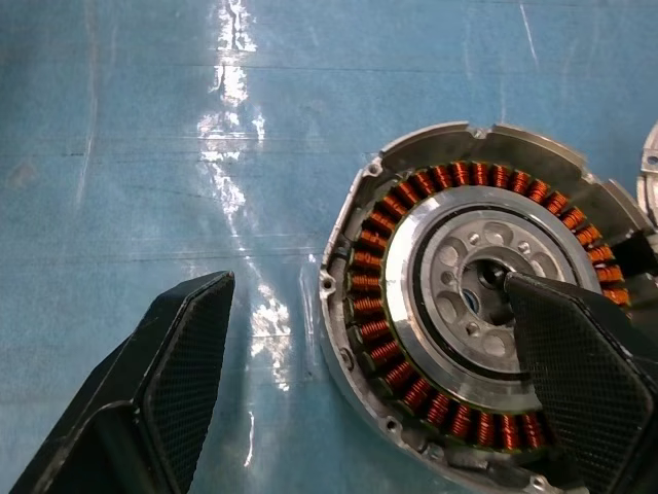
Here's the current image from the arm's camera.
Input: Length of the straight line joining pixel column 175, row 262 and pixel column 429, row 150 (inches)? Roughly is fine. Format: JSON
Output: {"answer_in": 3}
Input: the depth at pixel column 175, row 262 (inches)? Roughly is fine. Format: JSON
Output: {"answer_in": 5}
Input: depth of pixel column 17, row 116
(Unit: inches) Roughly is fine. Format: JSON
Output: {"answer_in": 5}
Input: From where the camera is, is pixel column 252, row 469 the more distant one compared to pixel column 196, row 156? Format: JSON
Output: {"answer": false}
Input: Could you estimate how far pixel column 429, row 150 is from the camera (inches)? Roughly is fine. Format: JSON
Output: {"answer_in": 5}
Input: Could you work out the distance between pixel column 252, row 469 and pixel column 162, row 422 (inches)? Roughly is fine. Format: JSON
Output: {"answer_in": 2}
